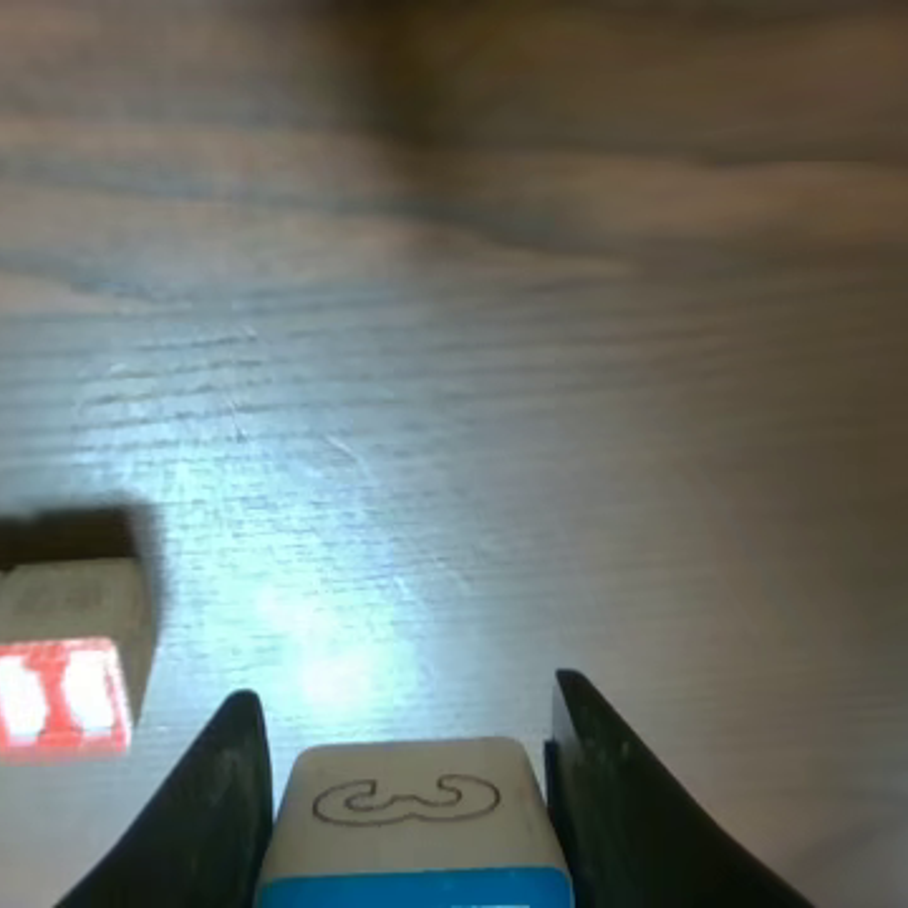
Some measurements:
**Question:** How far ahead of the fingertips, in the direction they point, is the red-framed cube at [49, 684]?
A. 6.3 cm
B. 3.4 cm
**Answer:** A

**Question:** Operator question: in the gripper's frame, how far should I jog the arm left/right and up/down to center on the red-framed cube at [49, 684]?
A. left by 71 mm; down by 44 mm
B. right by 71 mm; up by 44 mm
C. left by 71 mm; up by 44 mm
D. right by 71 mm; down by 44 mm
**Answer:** A

